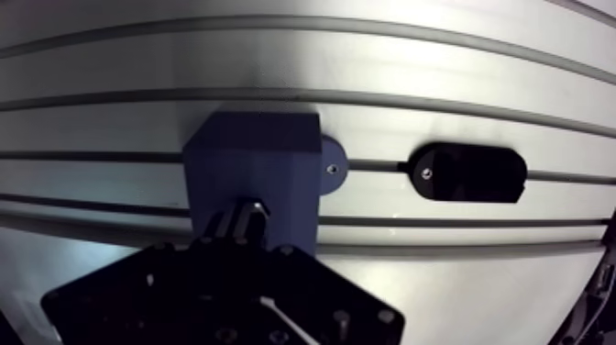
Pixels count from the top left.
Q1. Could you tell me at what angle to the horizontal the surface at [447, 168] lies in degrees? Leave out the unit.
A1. 21

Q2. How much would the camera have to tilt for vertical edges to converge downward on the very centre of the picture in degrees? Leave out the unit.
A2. 26

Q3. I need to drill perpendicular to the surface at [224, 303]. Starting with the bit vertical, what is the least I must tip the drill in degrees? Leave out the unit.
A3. 77

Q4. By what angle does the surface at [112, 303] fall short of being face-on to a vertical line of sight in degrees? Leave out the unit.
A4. 57

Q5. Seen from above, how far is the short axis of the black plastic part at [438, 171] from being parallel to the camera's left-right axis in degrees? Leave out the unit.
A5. 88

